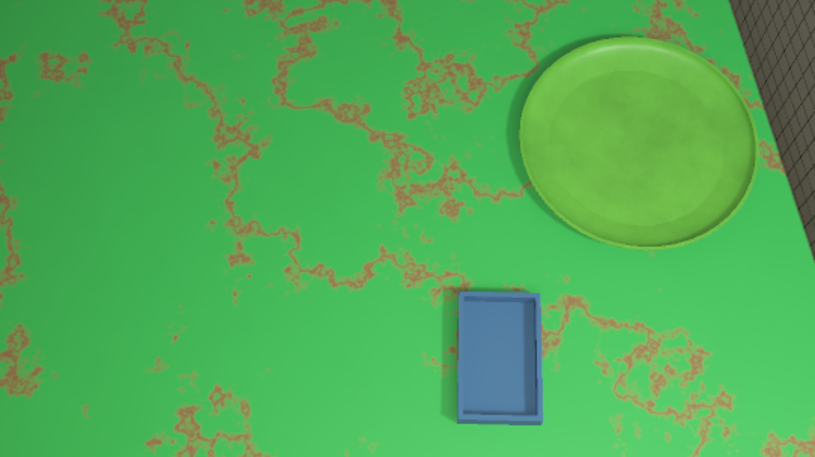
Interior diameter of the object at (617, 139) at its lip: 24 centimeters
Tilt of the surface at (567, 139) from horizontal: 0 deg
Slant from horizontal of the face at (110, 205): 0 deg
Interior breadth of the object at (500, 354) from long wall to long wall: 7 centimeters
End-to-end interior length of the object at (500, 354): 11 centimeters
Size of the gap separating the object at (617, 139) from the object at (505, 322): 8 centimeters
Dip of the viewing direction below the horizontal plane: 68 deg
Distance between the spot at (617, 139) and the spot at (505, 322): 24 centimeters
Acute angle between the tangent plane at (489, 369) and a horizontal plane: 0 deg
